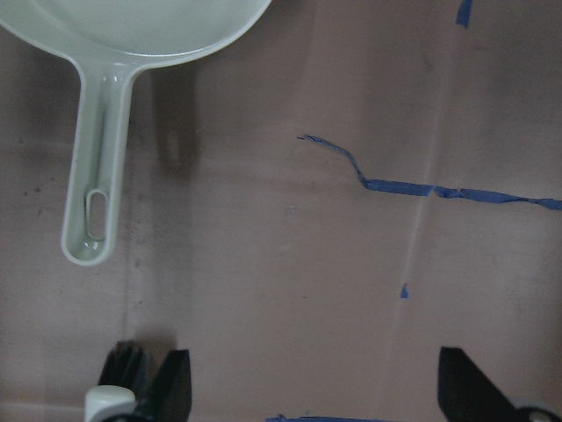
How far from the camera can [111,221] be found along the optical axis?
264 millimetres

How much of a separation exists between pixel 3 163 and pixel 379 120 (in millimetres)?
311

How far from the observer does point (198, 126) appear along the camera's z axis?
33.3cm

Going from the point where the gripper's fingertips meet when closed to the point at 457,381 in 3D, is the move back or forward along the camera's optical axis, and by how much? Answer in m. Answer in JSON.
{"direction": "back", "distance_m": 0.030}

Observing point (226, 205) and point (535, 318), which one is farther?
point (535, 318)

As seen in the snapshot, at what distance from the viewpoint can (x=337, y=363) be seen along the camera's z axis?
39.0 cm

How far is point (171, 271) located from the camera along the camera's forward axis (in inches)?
14.19

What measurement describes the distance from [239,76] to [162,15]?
7.3 cm

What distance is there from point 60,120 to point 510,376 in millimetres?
475

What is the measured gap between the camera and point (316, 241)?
360mm

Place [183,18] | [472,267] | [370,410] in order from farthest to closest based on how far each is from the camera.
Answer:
[370,410] > [472,267] > [183,18]

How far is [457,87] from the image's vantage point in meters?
0.334

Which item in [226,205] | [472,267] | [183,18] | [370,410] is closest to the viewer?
[183,18]

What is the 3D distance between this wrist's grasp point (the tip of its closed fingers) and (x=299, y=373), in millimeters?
250

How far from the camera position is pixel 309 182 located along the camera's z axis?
0.348 metres

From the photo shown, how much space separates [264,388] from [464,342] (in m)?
0.197

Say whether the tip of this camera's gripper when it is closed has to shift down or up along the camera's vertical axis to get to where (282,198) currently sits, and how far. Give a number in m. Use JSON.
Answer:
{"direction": "up", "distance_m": 0.069}

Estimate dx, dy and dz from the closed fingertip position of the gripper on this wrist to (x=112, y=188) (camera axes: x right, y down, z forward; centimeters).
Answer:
(-12.0, -7.2, 10.1)

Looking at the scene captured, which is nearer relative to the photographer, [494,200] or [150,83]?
[150,83]

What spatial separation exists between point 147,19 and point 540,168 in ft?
1.135

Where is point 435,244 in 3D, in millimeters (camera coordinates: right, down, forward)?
(137, 30, 367)

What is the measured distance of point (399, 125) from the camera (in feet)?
1.116

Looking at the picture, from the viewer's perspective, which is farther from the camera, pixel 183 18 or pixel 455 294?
pixel 455 294

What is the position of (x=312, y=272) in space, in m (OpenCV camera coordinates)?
(0.026, 0.056, 0.367)

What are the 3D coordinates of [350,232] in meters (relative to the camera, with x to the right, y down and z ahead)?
(0.060, 0.019, 0.360)

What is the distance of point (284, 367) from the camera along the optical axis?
1.273ft

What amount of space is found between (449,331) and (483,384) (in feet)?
0.968
